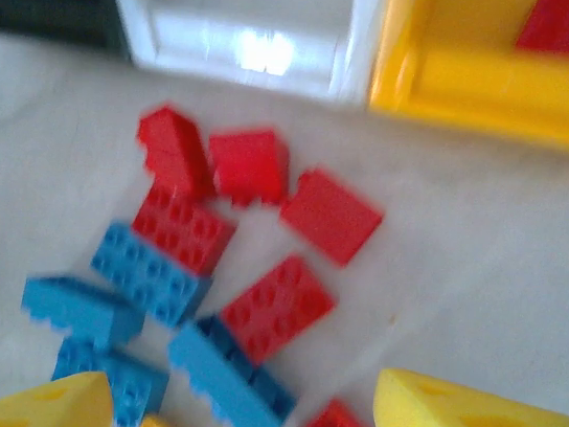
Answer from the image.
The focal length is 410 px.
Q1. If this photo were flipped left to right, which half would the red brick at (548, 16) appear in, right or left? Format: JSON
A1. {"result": "left"}

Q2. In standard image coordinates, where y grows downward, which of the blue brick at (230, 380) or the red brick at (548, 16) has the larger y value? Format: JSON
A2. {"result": "the blue brick"}

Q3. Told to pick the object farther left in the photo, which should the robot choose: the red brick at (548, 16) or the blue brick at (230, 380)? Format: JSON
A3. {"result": "the blue brick"}

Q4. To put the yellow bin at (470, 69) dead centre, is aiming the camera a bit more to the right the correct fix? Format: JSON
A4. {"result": "yes"}

